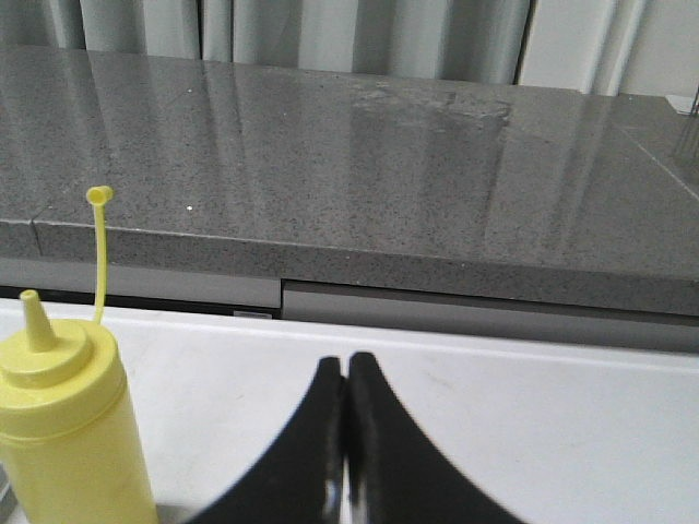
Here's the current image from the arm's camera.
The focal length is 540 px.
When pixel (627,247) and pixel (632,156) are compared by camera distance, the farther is pixel (632,156).
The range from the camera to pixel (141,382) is 455 mm.
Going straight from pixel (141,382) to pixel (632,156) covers 658 mm.
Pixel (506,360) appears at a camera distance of 506 mm.
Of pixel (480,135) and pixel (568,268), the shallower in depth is pixel (568,268).
